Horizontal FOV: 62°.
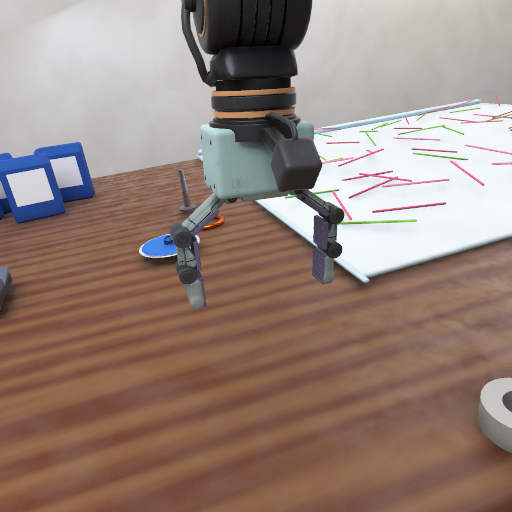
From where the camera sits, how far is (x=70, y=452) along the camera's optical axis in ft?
1.36

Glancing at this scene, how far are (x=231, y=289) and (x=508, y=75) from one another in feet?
10.02

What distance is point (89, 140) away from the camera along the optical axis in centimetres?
218.7

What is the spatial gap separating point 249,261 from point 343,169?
595 millimetres

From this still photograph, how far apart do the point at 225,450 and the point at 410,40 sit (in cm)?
277.5

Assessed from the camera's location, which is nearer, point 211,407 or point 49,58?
point 211,407

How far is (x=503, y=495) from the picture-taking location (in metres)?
0.33

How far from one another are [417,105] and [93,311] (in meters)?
2.63

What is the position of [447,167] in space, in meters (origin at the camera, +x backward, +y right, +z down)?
(-1.118, 0.501, -0.232)

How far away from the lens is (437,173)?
1.08m

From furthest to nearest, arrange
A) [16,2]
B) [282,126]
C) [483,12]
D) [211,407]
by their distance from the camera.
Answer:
[483,12] → [16,2] → [211,407] → [282,126]

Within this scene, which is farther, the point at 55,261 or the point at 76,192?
the point at 76,192

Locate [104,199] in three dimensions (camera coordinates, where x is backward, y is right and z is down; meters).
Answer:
(-1.314, -0.466, -0.174)

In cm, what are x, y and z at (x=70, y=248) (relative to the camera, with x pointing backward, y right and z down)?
(-94.8, -41.2, -1.7)

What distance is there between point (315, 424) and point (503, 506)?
0.16 m

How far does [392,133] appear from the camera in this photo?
1.64 metres

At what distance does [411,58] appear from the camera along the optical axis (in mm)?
2594

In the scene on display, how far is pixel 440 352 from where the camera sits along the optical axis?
482 mm

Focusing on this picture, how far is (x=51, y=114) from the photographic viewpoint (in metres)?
2.09

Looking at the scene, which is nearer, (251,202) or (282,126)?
(282,126)

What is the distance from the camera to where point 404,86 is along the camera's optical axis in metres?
2.65

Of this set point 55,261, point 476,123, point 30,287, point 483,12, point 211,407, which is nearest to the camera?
point 211,407

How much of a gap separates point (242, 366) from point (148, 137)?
2.00 metres
